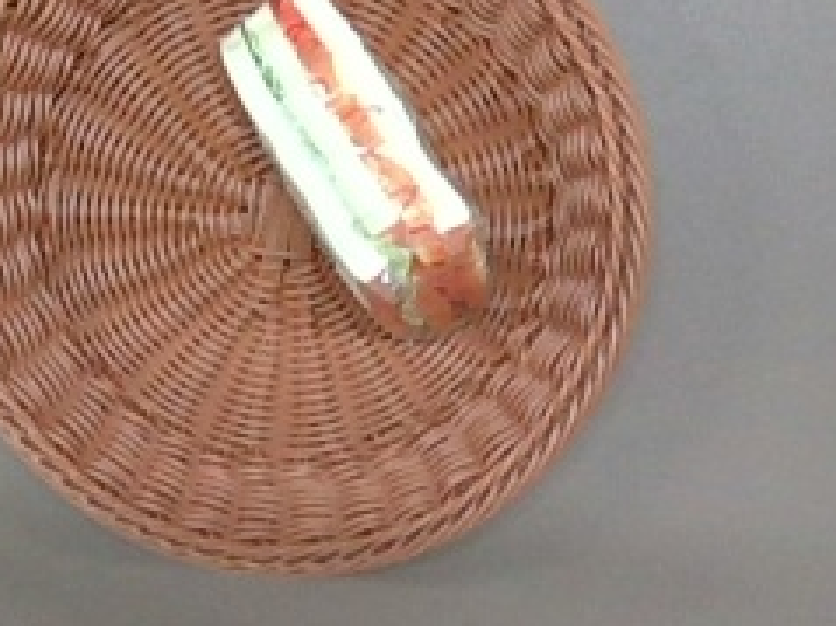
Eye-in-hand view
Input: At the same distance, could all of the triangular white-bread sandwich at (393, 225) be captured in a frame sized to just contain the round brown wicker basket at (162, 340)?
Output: yes
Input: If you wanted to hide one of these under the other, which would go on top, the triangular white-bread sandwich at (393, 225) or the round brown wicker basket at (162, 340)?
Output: the round brown wicker basket
